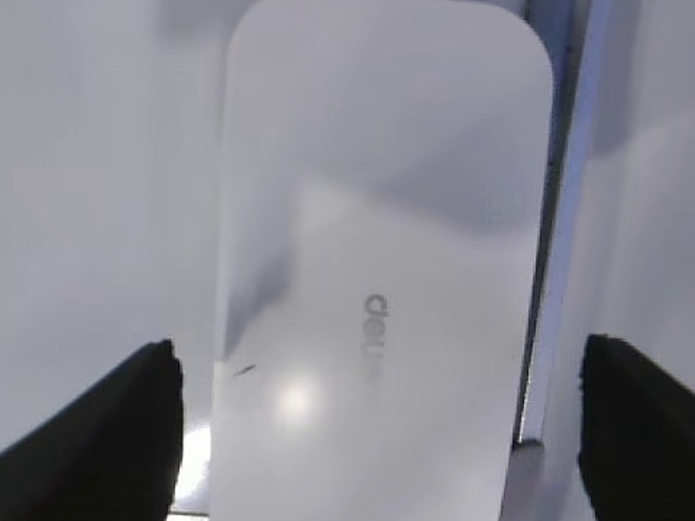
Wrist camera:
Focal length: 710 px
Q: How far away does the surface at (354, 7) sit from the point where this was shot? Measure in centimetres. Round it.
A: Its depth is about 14 centimetres.
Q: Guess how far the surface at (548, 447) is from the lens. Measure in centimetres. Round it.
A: Looks like 20 centimetres.
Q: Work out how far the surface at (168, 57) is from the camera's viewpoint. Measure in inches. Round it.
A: Roughly 7 inches from the viewpoint.
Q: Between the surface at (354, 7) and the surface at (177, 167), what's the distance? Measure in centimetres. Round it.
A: 6 centimetres
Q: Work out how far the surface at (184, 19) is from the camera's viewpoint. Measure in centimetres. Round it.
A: 16 centimetres.
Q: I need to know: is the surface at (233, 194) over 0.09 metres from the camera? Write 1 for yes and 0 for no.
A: 1
